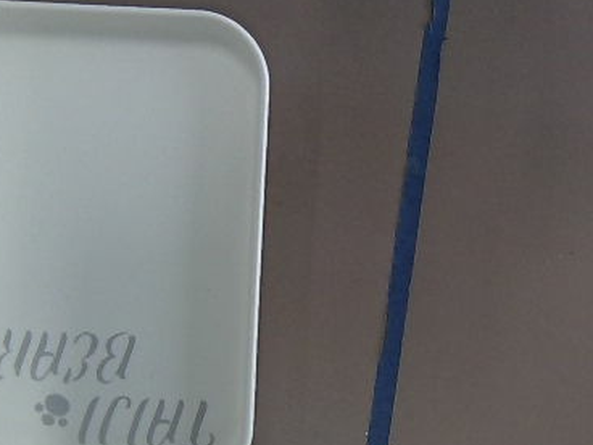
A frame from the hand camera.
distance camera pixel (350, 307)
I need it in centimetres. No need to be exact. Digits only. 35
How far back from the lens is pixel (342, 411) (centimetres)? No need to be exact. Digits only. 35
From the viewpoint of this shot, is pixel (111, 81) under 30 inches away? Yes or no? yes
